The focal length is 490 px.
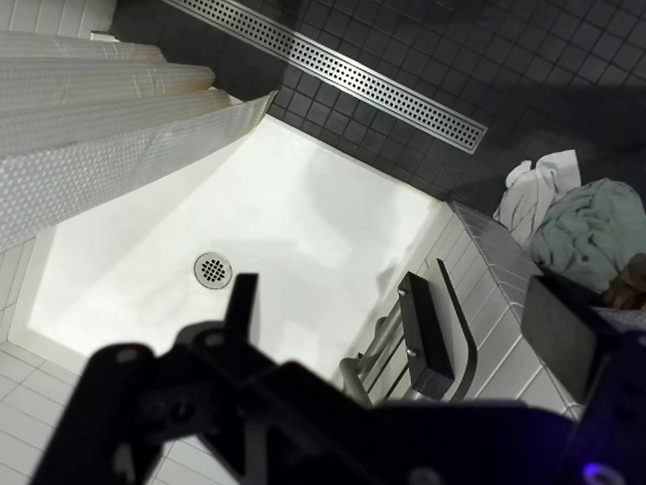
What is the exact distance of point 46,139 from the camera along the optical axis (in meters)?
0.460

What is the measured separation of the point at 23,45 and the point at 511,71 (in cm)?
99.4

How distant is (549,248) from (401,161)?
0.408 metres

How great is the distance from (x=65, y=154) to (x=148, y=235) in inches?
40.42

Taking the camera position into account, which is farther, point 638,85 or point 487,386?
point 638,85

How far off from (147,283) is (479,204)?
100.1cm

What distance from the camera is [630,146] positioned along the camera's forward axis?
117.4cm

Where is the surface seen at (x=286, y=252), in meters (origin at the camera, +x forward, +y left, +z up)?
(1.410, 0.104, -0.030)

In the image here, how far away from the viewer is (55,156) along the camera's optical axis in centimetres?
46.2

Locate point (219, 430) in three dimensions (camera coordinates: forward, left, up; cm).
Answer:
(11.5, 2.5, -4.4)

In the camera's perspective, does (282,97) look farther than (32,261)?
No

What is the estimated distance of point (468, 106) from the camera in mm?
1198

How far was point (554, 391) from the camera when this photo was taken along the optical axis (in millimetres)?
527

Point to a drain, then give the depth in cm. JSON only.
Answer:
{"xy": [213, 271], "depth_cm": 147.3}

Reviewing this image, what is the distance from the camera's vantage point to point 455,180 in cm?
125.7

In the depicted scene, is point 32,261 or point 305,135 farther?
point 32,261

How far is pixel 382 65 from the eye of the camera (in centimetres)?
119.7

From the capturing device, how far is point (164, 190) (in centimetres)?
141.4
